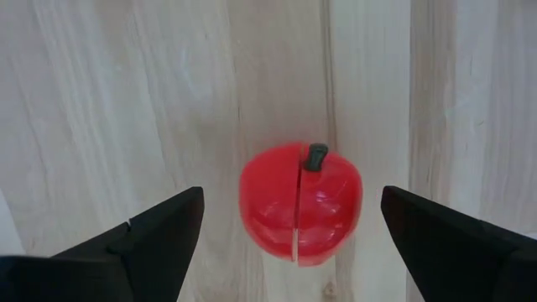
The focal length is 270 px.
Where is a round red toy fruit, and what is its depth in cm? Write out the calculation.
Pixel: (300, 183)
Edges: (239, 201), (360, 206)
Span in the image = √((360 - 239)² + (206 - 201)²) = 121 px
Real span ≈ 4.7 cm
Distance = focal length × real span / span in the image = 270 × 4.7 / 121 = 10.5 cm
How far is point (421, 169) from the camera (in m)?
0.154
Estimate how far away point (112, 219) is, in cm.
15.2
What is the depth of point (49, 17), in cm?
12.8
